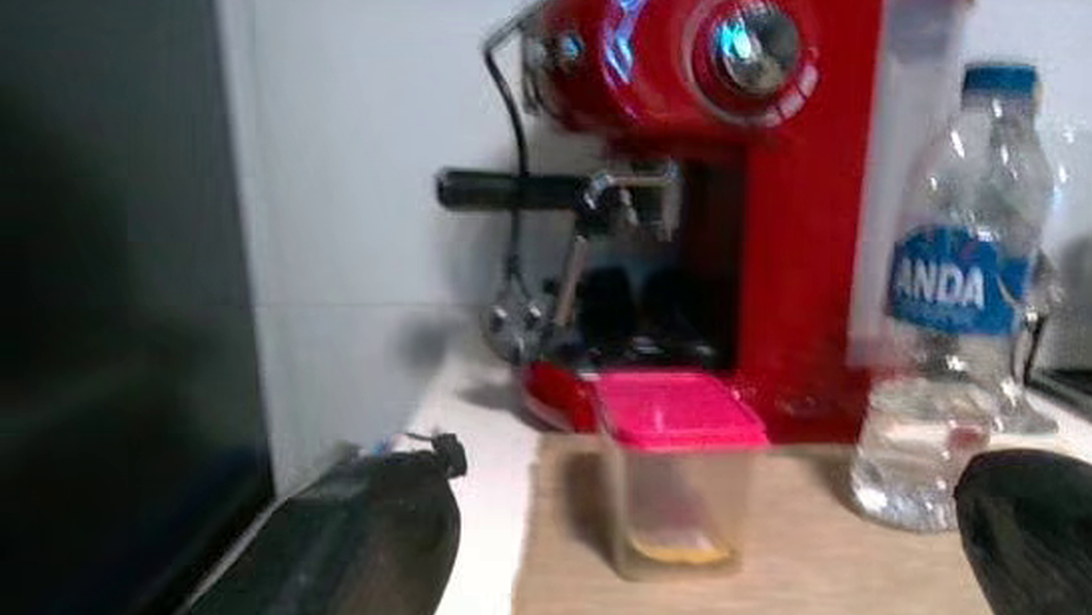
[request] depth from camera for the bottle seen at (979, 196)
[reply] Somewhere near 324 millimetres.
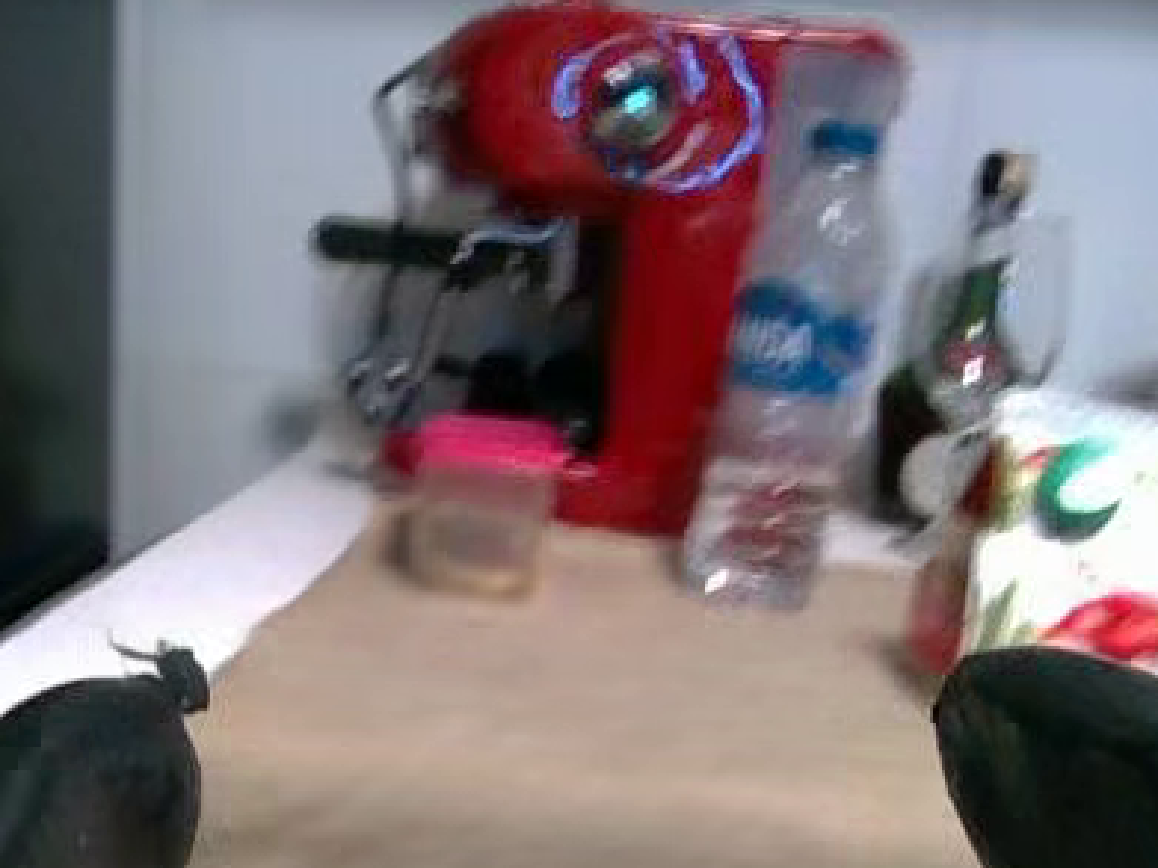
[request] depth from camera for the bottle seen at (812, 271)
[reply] Somewhere near 477 millimetres.
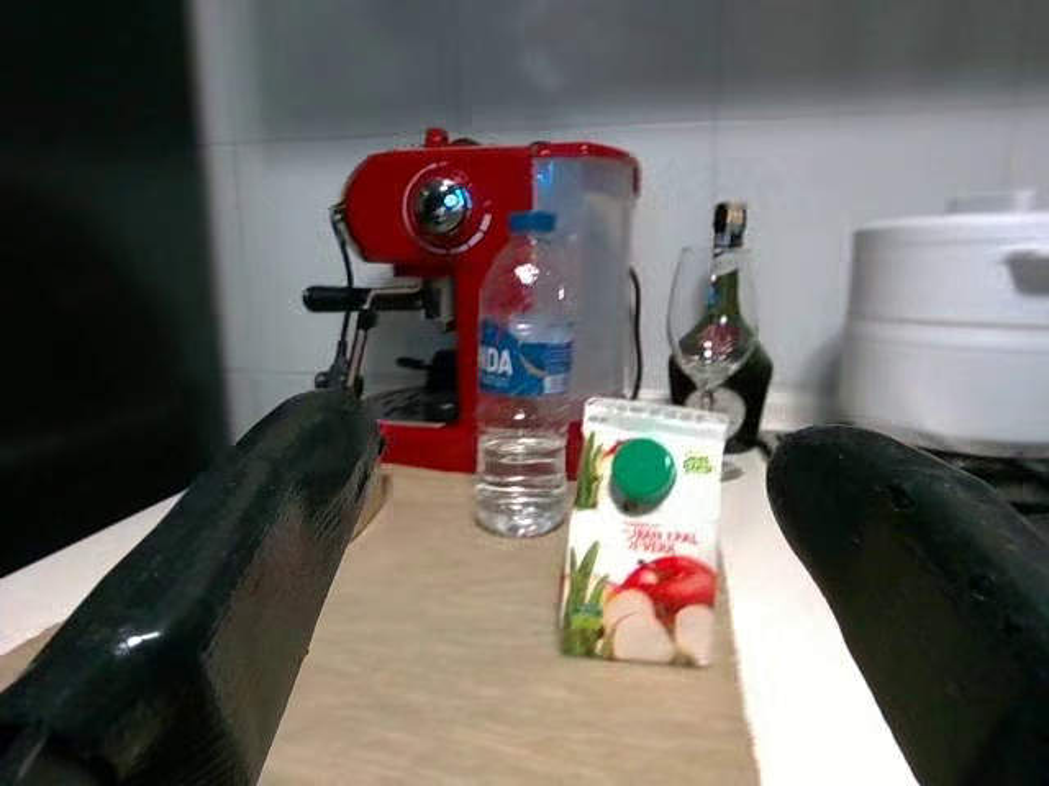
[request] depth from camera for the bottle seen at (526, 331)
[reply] Somewhere near 414 millimetres.
